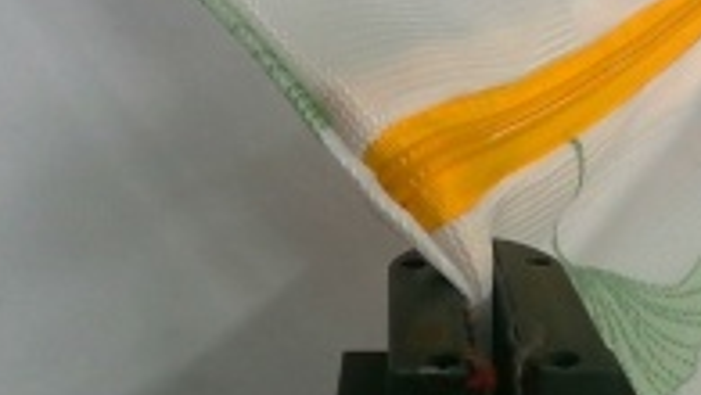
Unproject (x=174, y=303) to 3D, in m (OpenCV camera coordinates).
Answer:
(-0.029, 0.018, 0.131)

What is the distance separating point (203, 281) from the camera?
0.13 meters

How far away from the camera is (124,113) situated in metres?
0.14

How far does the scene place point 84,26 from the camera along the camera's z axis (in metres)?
0.15

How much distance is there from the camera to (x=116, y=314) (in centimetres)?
12.6

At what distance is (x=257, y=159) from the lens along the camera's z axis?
14.0 cm

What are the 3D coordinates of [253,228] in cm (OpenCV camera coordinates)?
(-1.7, 0.6, 13.8)

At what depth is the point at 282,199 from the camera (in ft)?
0.45

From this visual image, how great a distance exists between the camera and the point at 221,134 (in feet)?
0.46

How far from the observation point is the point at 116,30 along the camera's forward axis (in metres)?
0.14

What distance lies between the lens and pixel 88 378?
12.0 centimetres

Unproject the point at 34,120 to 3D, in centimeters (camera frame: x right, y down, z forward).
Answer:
(-5.3, -1.3, 13.7)
